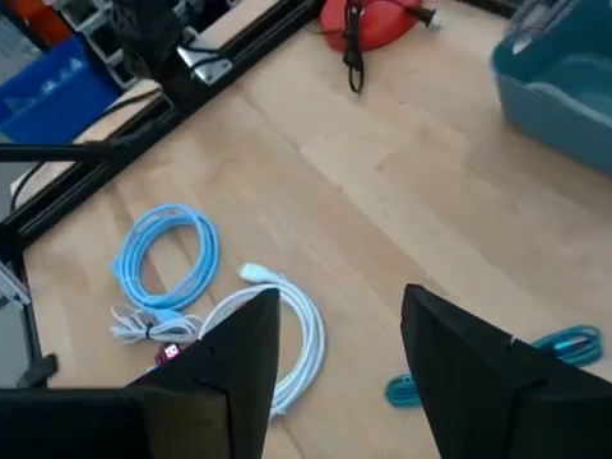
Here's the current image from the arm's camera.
I want to know how far the spot at (29,421) is from the camera.
Approximately 1.4 in.
Measure how far the spot at (400,213) and the spot at (291,300) are from each other.
Approximately 5.7 in.
Depth to the spot at (291,300), please.
Approximately 16.4 in.
What's the length of the vector from the spot at (29,421) to the spot at (543,328)?
Approximately 14.8 in.
Depth to the spot at (417,111), please.
Approximately 19.4 in.
